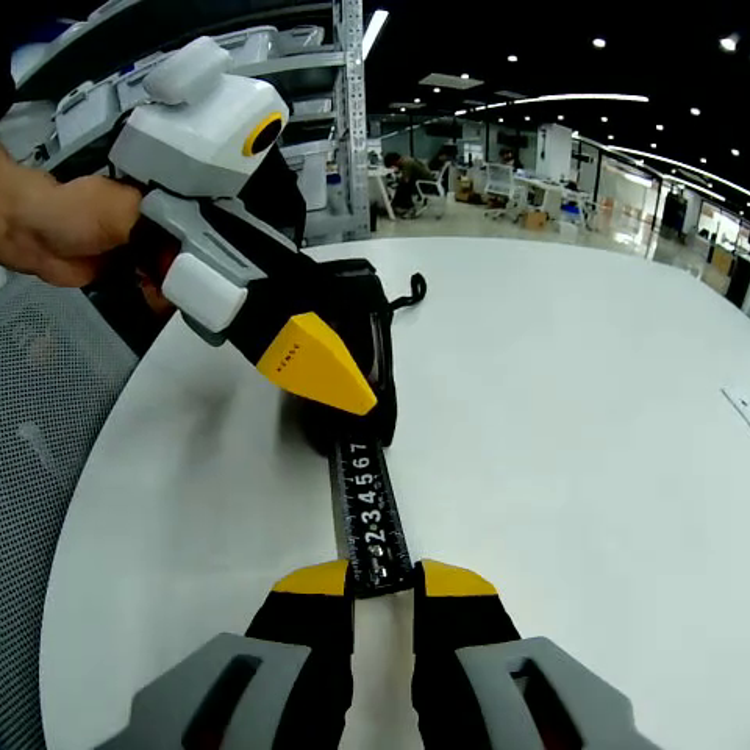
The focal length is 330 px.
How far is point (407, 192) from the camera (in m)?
3.504
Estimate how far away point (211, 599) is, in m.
0.114
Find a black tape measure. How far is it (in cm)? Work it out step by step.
Pixel: (361, 485)
Opposite edges: (343, 520), (398, 509)
Size in pixels = √((398 - 343)² + (520 - 509)²) = 56 px
Actual size ≈ 2.4 cm
Distance from the camera = focal length × actual size / size in pixels = 330 × 2.4 / 56 = 14.1 cm
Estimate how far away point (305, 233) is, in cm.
97.2
